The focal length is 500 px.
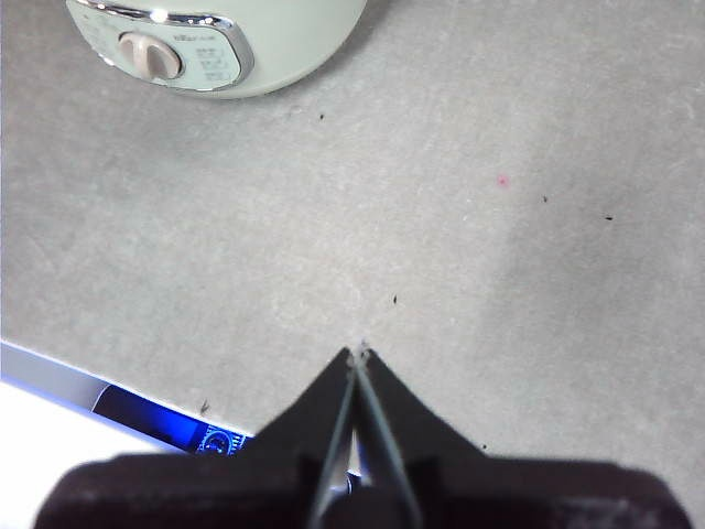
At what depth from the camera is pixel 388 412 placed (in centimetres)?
9.3

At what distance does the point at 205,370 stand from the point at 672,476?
1.169ft

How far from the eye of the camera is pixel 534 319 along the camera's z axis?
38.9cm

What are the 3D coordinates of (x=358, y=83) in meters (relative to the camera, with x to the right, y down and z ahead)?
(-0.002, -0.155, 0.430)

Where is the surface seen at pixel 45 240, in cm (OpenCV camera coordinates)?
(-25.1, -1.8, 39.6)

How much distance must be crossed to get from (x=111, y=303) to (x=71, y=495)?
0.37 m

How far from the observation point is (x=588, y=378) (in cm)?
38.0

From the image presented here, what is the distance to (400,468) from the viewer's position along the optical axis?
0.249 feet

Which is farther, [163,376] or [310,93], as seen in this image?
[310,93]

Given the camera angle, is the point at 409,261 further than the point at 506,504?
Yes

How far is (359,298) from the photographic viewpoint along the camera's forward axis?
39.2 cm

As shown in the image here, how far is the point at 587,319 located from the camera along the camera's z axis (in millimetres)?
390

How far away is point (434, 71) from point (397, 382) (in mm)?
383

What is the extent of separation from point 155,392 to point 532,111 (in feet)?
1.25

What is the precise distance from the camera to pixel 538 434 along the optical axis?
1.219 ft

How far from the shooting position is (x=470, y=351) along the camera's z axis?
38.4 centimetres

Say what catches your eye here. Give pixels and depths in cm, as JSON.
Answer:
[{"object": "pot", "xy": [221, 44], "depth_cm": 32.3}]

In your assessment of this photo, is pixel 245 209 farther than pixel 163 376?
Yes
